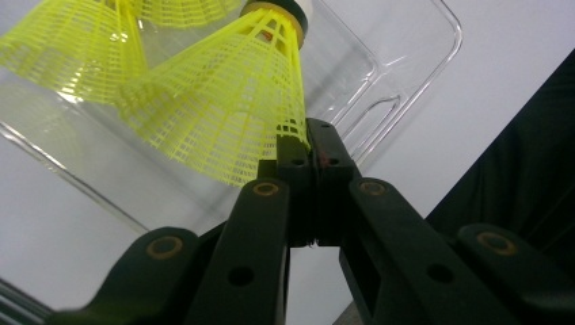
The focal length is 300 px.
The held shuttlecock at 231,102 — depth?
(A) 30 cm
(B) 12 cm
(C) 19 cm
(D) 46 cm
(B)

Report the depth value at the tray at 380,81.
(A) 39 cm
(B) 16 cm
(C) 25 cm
(C)

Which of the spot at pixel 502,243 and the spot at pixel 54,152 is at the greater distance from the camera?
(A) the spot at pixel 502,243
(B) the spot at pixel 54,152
(B)

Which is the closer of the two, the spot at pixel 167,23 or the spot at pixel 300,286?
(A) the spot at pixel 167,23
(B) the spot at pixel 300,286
(A)

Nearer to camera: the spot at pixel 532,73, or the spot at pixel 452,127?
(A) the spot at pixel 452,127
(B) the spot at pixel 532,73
(A)

